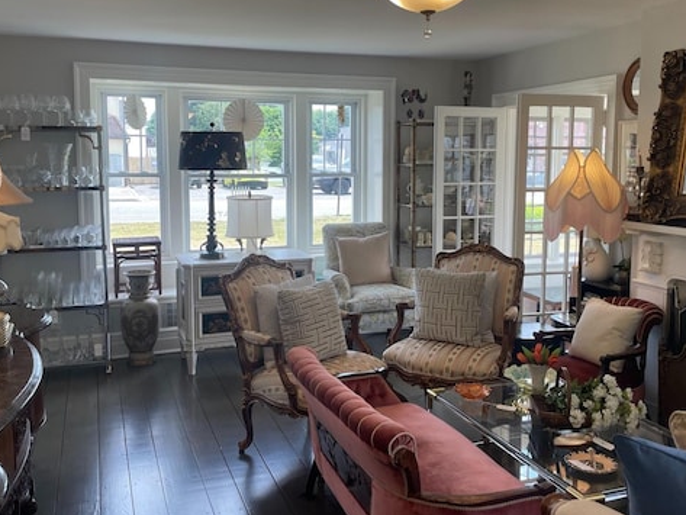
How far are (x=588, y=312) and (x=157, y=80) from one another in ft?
12.3

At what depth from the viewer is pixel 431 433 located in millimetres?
2906

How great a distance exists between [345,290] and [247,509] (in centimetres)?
254

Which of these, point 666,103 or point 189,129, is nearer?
point 666,103

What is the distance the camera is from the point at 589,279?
4.56 m

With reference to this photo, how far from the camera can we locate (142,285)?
17.0ft

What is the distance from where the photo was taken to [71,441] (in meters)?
3.88

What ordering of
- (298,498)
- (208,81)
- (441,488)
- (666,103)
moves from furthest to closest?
(208,81)
(666,103)
(298,498)
(441,488)

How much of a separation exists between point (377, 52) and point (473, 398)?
142 inches

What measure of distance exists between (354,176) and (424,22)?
94.1 inches

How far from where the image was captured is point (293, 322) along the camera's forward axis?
12.0 feet

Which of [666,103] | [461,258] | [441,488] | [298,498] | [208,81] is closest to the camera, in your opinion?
[441,488]

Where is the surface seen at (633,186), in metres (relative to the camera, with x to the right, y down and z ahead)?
(1.83, -0.45, 4.25)

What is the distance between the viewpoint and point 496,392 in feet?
11.0

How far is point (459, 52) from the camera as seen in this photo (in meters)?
5.83

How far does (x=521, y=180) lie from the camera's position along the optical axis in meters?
5.05

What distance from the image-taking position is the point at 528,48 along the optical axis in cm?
555

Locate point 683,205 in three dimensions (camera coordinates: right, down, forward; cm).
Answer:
(192, -29, 378)

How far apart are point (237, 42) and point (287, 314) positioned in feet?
8.57

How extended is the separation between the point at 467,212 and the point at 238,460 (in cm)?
327

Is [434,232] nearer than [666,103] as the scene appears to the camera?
No

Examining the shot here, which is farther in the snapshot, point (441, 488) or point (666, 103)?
point (666, 103)

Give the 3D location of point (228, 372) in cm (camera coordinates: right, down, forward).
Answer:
(-84, 83, 508)
